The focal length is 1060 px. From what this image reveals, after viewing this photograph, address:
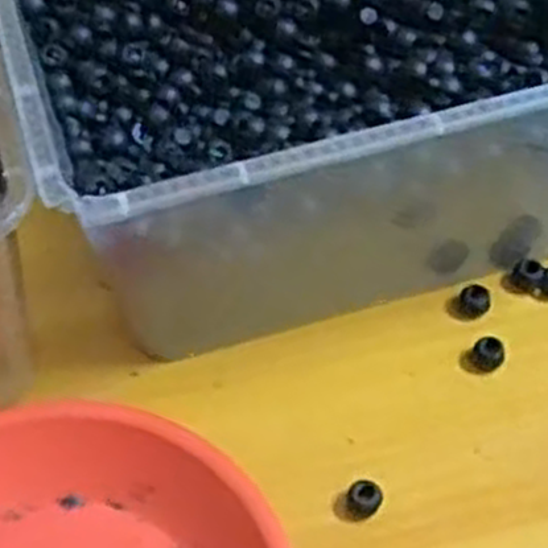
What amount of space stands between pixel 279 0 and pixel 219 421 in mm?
217

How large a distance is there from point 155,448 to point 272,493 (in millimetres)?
55

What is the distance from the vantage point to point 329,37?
1.774 feet

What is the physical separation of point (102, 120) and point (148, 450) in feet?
0.552

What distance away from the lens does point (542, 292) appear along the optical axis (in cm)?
52.4

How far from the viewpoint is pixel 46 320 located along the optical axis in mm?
504

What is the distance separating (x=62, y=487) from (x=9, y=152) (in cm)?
15.6

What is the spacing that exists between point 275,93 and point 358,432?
176 mm

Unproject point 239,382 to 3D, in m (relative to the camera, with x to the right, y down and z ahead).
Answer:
(-0.016, 0.051, 0.502)

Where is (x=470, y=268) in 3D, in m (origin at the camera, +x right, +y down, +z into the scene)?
(0.098, -0.002, 0.529)

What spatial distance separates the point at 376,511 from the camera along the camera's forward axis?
1.496 ft

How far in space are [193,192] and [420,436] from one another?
0.558 feet

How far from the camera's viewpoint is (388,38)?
533 mm

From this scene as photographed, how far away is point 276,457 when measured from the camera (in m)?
0.474

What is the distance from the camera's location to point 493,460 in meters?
0.473

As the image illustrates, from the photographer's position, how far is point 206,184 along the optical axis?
386mm

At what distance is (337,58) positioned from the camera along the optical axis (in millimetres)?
540

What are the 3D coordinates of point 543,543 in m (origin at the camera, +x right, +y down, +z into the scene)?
(0.114, 0.114, 0.448)
